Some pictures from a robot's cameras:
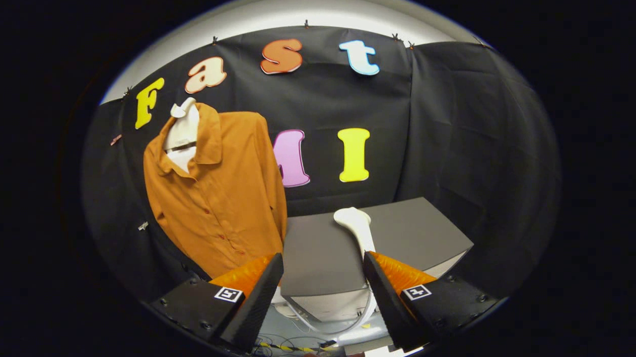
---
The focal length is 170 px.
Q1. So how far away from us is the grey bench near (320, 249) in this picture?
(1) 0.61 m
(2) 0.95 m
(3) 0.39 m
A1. 3

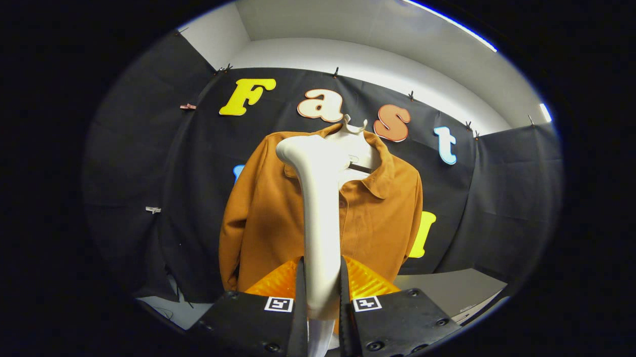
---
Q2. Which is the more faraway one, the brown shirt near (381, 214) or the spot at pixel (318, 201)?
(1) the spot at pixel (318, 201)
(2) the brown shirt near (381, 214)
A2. 2

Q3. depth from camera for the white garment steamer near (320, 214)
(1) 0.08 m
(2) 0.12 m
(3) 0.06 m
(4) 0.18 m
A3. 2

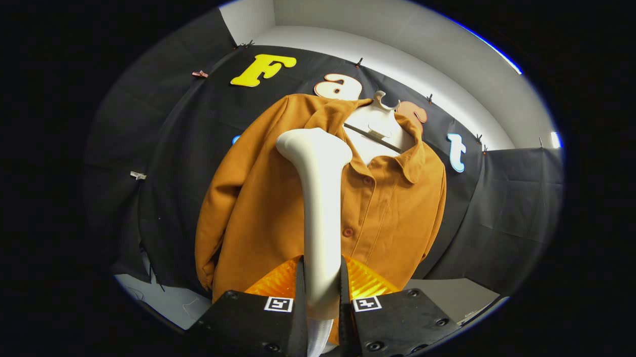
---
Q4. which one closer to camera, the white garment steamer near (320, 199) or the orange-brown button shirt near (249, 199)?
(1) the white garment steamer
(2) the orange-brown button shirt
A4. 1

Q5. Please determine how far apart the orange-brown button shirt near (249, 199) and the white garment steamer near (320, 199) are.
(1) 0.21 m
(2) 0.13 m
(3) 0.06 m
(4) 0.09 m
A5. 2

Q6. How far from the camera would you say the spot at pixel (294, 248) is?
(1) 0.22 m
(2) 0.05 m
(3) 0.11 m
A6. 1

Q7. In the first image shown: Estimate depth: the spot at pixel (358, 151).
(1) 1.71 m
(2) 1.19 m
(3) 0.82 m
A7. 3

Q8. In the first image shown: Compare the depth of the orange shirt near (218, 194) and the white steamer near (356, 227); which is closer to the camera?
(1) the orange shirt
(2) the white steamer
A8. 1

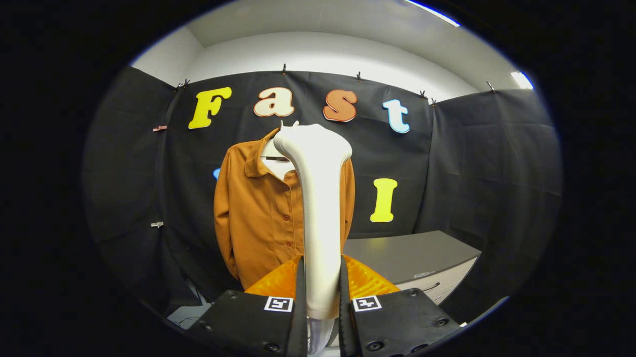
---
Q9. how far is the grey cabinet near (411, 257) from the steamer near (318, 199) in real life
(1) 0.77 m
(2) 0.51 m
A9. 2

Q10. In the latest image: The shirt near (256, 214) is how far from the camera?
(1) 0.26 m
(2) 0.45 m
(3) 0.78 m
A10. 2

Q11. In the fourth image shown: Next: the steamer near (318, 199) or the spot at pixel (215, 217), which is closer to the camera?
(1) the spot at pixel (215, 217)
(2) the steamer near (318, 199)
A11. 2

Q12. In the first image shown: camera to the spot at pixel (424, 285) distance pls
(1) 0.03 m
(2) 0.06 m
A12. 2

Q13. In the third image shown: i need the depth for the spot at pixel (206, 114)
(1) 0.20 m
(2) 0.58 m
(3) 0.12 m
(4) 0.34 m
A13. 2

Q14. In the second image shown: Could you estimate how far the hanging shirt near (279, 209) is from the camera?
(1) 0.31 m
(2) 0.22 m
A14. 1

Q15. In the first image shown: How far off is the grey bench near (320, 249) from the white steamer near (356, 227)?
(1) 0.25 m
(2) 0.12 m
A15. 2

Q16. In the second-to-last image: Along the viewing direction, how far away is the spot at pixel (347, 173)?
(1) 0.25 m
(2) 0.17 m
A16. 1

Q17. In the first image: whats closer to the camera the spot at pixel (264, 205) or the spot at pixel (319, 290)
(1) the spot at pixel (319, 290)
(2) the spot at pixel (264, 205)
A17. 1

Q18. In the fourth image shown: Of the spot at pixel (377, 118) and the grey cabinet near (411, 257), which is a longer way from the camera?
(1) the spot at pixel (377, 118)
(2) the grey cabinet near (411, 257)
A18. 1

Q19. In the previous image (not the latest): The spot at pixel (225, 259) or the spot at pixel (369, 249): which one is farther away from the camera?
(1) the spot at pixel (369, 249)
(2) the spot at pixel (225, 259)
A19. 1

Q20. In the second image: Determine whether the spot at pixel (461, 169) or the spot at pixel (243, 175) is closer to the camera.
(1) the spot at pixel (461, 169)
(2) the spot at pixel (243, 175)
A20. 2

